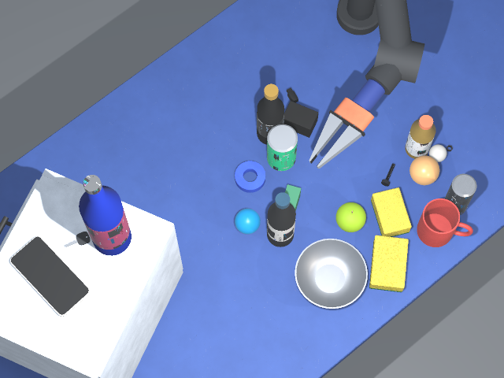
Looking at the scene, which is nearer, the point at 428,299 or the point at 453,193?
the point at 453,193

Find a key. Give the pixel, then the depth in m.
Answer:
(80, 239), 2.290 m

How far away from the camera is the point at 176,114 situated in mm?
2724

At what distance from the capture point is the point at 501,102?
8.962 feet

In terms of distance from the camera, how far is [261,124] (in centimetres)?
260.4

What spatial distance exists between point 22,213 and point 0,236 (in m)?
0.336

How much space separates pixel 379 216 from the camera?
102.22 inches

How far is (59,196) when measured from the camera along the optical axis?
2.323 meters

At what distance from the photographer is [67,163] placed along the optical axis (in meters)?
2.683

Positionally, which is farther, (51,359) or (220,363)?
(220,363)

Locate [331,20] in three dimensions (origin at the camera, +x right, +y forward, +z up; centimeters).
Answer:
(18.7, 280.6, 40.0)

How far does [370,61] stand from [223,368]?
79.9 centimetres

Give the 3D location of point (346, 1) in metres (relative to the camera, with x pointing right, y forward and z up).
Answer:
(0.223, 2.783, 0.441)

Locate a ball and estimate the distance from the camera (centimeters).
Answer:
[438,153], 264.8 centimeters

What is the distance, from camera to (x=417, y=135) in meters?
2.578

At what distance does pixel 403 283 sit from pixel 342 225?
182 millimetres

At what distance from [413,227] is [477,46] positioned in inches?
18.83

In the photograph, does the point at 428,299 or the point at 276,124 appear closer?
the point at 276,124

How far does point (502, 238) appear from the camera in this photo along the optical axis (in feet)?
11.329
